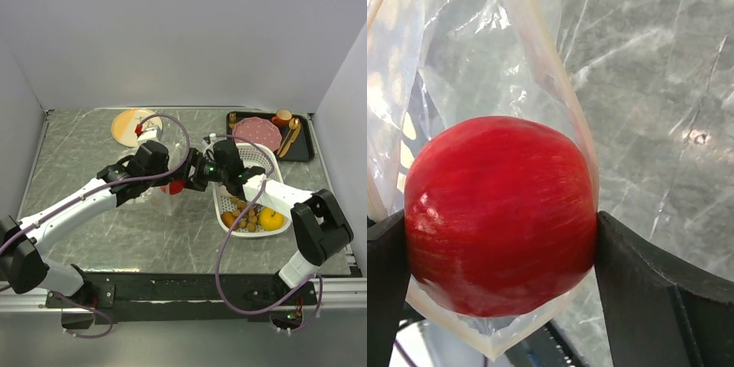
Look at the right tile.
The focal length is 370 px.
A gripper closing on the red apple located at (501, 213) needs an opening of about 6.5 centimetres.
